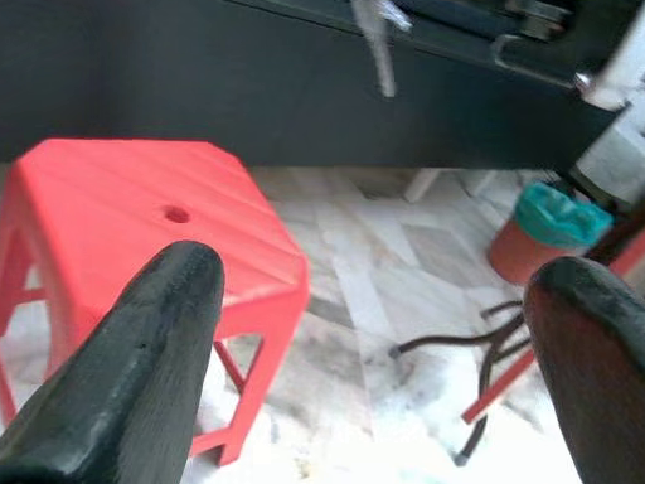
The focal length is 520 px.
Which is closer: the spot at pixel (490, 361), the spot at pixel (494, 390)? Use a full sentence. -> Of the spot at pixel (490, 361) and the spot at pixel (494, 390), the camera is closer to the spot at pixel (494, 390).
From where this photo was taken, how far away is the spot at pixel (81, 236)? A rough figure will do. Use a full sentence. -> The spot at pixel (81, 236) lies at roughly 51 cm from the camera.
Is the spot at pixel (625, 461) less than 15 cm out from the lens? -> yep
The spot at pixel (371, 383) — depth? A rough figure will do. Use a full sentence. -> From the viewpoint of this photo, the spot at pixel (371, 383) is 109 cm away.
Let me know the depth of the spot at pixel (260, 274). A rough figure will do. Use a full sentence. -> Seen from the camera, the spot at pixel (260, 274) lies at a depth of 56 cm.
